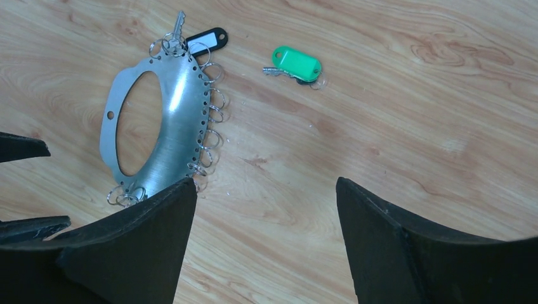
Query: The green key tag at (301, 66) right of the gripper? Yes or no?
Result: Yes
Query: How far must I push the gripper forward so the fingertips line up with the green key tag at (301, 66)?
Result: Close to 139 mm.
